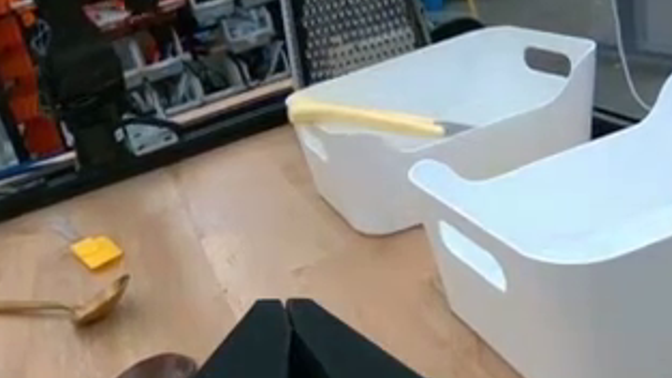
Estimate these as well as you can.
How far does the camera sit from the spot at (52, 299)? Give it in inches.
20.0 in.

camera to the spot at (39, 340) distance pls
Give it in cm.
45.8 cm.

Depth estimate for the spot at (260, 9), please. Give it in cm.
231.8 cm.

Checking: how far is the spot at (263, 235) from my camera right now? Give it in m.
0.536 m.

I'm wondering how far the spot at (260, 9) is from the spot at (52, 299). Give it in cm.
193.3 cm.

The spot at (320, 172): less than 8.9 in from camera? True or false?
False.

